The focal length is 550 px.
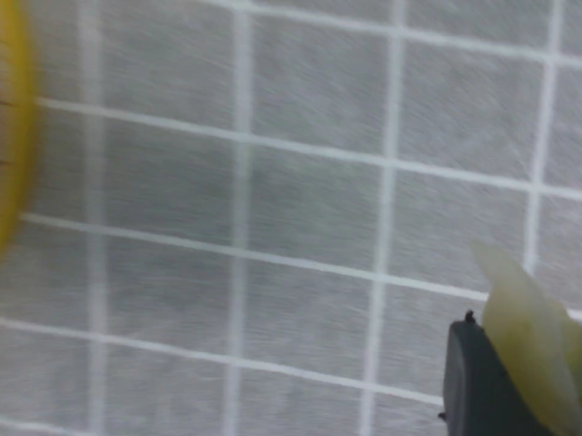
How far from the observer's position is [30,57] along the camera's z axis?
0.648ft

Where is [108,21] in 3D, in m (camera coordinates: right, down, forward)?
(-0.063, -0.068, 0.194)

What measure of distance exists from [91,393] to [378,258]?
120 millimetres

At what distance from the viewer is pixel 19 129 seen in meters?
0.191

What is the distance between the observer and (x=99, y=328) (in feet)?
0.685

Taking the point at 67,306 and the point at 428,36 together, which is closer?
the point at 428,36

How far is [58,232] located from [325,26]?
0.398 feet

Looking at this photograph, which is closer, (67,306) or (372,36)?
(372,36)

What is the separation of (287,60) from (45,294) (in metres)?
0.124

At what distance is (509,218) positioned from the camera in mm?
190

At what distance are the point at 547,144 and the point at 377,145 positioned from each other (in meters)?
0.058

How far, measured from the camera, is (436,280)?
7.68 inches

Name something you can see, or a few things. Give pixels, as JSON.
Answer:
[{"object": "yellow-green dumpling", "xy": [535, 338]}]

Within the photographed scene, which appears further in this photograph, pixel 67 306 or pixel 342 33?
pixel 67 306

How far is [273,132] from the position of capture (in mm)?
194

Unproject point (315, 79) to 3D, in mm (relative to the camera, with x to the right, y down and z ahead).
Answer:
(9, -48, 191)

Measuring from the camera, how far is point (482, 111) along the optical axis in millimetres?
187

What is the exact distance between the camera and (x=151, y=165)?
200 mm
